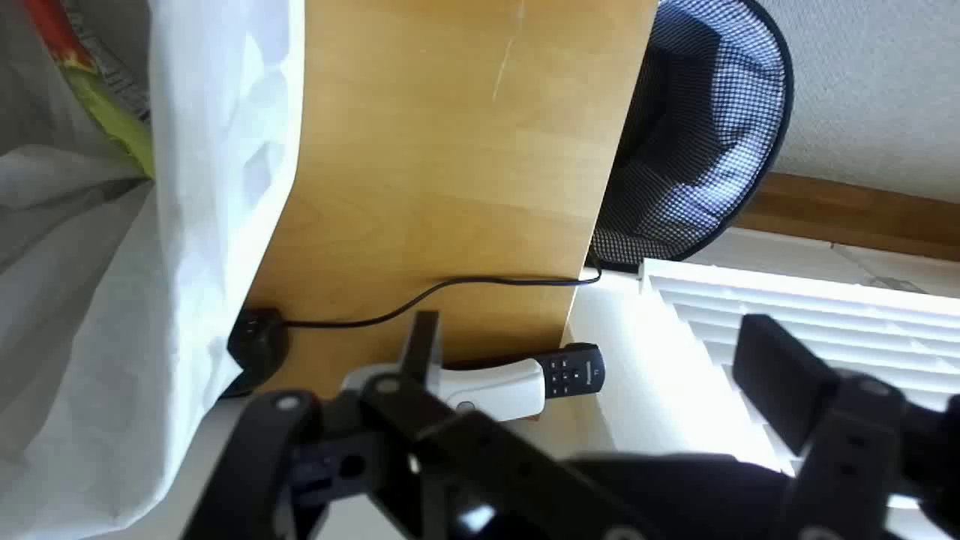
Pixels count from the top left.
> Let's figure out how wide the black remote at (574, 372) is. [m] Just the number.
0.058
